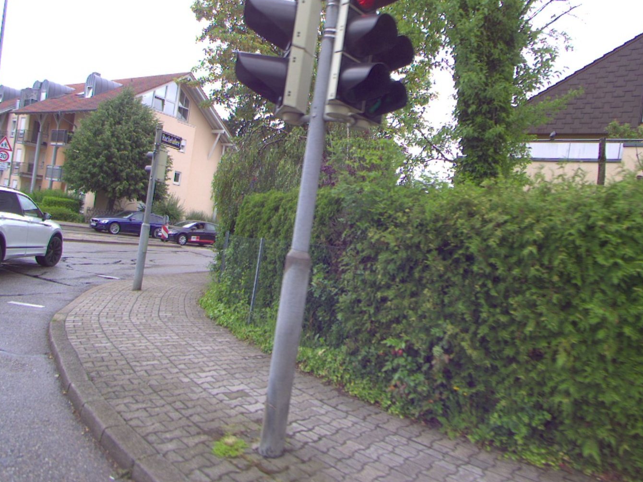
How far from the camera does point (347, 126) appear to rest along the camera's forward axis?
2.92 m

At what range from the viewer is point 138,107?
108 feet

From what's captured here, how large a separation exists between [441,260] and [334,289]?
1.65 meters

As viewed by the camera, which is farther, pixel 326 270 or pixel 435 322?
pixel 326 270

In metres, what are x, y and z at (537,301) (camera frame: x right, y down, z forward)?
(1.55, 0.42, 3.37)

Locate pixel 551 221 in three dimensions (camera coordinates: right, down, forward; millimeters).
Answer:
(1668, -138, 3402)

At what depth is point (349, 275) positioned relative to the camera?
477 centimetres

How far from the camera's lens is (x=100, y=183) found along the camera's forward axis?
101ft

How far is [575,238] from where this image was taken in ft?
10.7

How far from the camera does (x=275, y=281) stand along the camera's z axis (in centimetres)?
696

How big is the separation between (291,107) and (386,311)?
2.11 m

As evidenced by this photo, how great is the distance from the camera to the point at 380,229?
15.0ft

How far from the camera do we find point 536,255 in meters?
3.39

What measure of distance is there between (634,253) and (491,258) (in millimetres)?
925

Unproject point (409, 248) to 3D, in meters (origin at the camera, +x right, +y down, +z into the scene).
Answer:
(0.77, 0.06, 4.13)

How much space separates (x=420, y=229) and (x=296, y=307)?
248 cm

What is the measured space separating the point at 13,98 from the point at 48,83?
32.1 feet

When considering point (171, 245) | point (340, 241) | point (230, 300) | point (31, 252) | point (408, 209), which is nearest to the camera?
point (408, 209)

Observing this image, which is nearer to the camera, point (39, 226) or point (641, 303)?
point (641, 303)

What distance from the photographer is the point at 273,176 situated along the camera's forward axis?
1129 cm

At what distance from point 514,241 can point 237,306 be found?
15.6 ft

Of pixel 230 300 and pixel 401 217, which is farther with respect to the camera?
pixel 230 300

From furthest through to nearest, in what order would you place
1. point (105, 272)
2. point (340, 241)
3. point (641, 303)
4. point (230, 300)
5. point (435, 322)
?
1. point (105, 272)
2. point (230, 300)
3. point (340, 241)
4. point (435, 322)
5. point (641, 303)
